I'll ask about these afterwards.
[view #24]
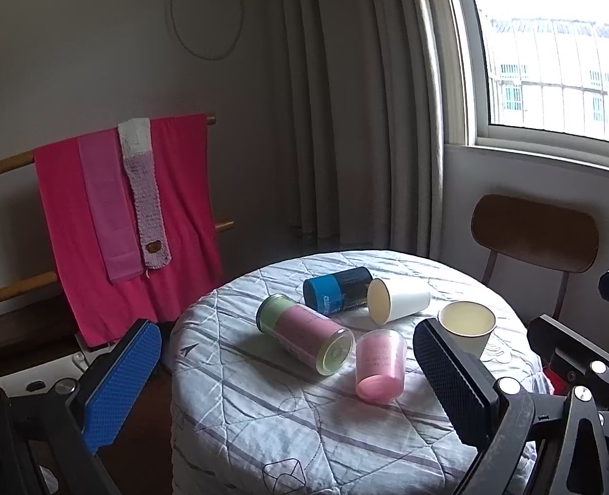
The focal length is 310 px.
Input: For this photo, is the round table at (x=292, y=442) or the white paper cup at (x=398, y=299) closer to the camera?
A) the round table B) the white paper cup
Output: A)
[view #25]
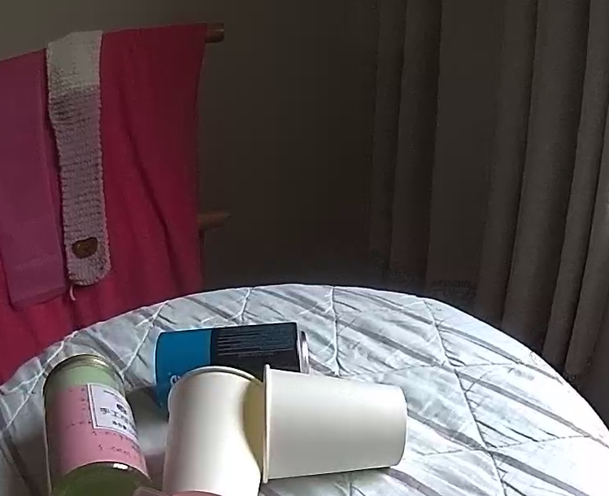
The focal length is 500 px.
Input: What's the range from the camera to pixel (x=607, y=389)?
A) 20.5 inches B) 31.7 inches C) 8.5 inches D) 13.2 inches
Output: B)
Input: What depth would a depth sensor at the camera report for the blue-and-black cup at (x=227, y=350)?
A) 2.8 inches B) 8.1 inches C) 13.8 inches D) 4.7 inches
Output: C)
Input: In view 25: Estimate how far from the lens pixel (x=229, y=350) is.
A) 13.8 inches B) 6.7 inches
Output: A)
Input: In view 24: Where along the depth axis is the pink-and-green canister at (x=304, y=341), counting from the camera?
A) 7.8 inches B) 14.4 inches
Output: B)
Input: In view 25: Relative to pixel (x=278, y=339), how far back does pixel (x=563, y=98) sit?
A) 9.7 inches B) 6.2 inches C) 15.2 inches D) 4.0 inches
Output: C)
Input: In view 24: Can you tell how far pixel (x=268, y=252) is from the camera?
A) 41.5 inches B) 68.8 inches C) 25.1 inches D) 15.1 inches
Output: B)
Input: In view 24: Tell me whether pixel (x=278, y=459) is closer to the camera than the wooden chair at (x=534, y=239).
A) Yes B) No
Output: A)
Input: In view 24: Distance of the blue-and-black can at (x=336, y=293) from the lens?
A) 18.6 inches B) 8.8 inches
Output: A)
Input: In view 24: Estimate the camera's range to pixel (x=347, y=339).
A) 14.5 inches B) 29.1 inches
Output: A)
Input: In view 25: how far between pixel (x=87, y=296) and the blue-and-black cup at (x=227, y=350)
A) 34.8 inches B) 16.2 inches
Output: A)
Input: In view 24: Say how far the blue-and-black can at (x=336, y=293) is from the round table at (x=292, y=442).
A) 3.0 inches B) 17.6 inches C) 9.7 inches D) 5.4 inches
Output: C)
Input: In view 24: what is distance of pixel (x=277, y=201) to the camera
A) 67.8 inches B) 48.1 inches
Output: A)
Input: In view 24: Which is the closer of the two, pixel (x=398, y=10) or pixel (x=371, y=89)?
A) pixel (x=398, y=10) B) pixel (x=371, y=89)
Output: A)
